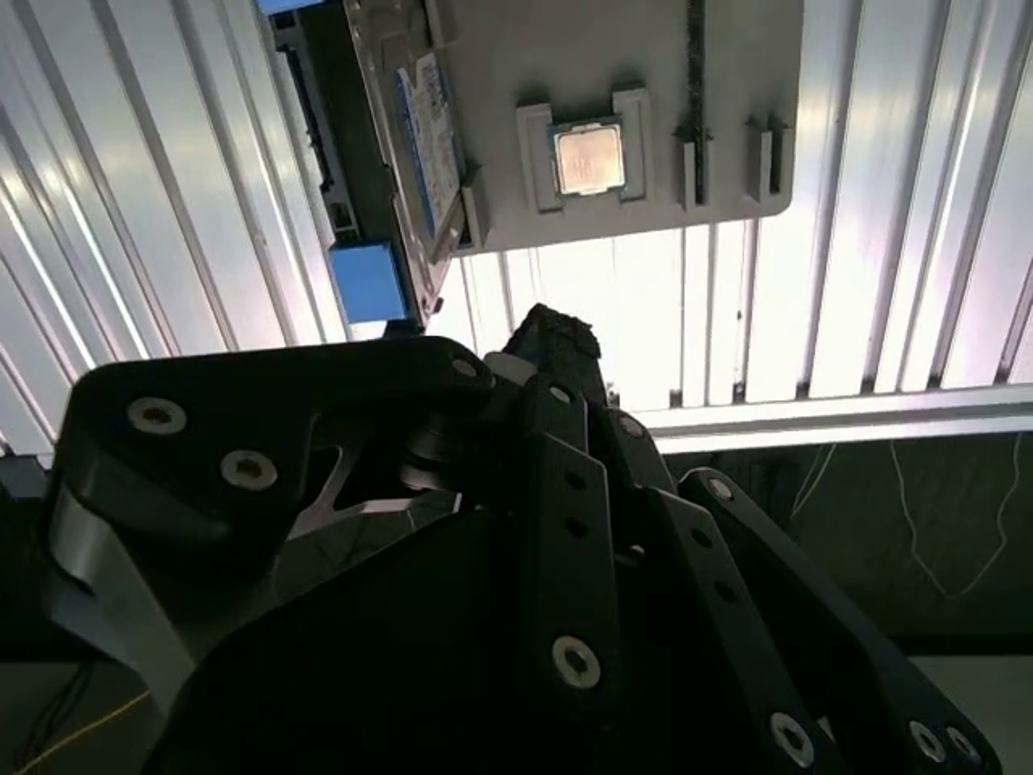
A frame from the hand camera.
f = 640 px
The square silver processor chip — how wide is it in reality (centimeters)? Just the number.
3.4

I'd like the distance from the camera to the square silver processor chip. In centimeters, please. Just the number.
31.5

